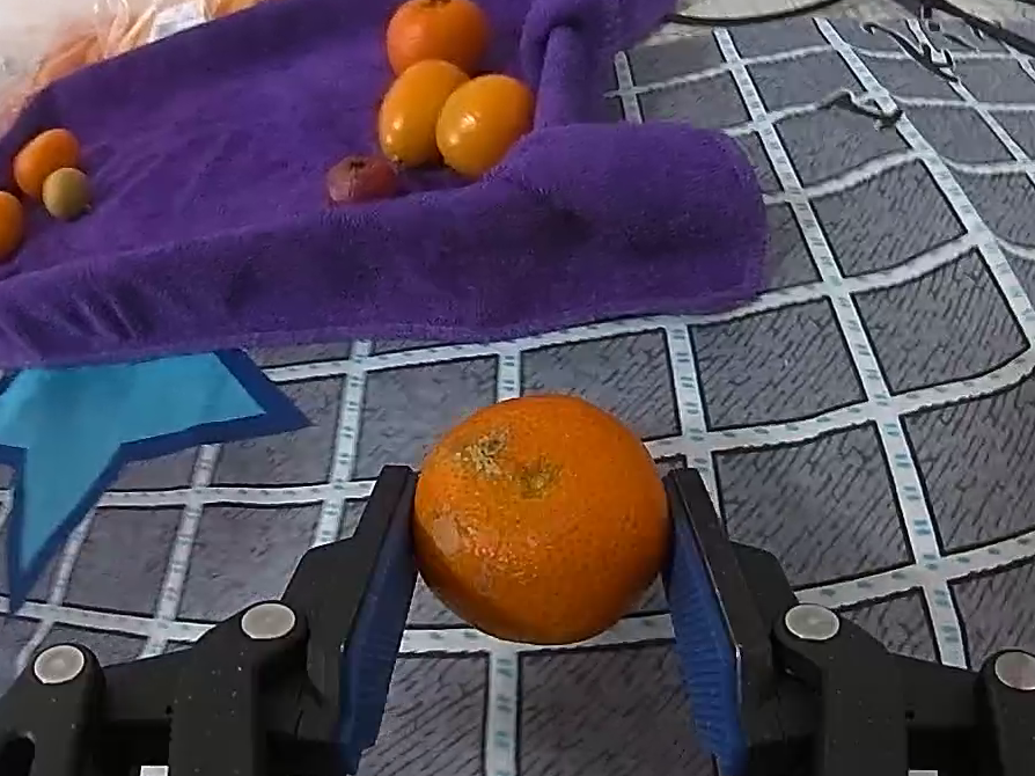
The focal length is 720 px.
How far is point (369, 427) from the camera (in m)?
0.176
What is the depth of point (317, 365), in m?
0.194
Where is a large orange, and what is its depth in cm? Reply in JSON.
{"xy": [541, 502], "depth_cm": 9.8}
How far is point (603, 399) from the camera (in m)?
0.166
